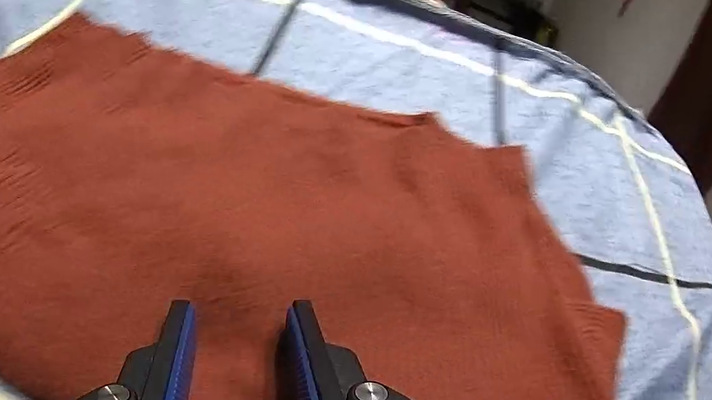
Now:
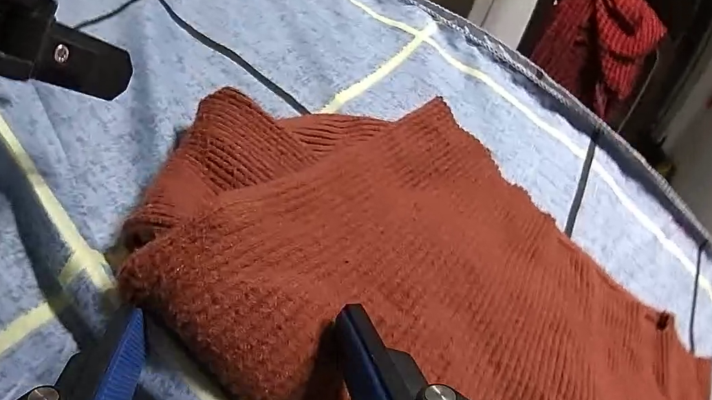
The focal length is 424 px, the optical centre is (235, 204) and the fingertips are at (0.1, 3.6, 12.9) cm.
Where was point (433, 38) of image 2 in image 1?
out of view
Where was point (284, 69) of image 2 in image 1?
out of view
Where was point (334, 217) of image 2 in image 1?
out of view
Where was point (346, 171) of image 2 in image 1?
out of view
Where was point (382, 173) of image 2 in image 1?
out of view
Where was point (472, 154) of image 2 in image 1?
[108, 43]
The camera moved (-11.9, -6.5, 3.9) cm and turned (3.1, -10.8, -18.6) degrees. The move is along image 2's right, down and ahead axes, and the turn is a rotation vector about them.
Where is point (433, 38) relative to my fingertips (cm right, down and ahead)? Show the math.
Match in image 1: out of view, so can't triangulate
Depth by eye ≈ 28.1 cm
Right of the camera ≈ 15.2 cm
Down from the camera ≈ -12.8 cm
Offset = (right, down, depth) - fingertips = (15.2, -12.8, 28.1) - (0.1, 3.6, 12.9) = (15.1, -16.4, 15.2) cm
Between the fingers? no
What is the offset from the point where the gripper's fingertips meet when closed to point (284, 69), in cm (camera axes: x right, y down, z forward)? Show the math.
Match in image 1: out of view, so can't triangulate
Depth by eye ≈ 23.1 cm
Right of the camera ≈ 2.8 cm
Down from the camera ≈ -7.7 cm
Offset = (right, down, depth) - fingertips = (2.8, -7.7, 23.1) - (0.1, 3.6, 12.9) = (2.7, -11.3, 10.2) cm
Between the fingers? no
